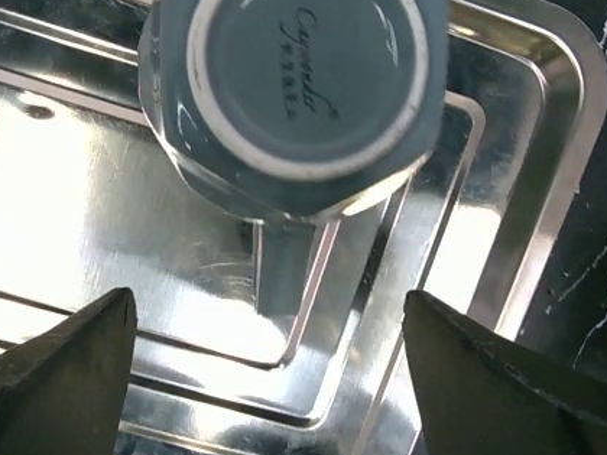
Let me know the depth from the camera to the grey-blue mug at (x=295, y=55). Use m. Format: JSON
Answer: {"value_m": 0.110}
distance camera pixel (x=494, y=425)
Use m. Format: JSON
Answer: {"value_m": 0.089}
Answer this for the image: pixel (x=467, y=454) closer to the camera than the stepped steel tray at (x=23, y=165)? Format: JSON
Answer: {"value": true}
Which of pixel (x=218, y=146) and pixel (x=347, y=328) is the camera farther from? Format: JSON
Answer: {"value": "pixel (x=347, y=328)"}
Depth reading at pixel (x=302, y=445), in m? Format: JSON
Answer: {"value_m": 0.251}
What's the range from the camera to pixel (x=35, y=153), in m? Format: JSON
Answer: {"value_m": 0.215}
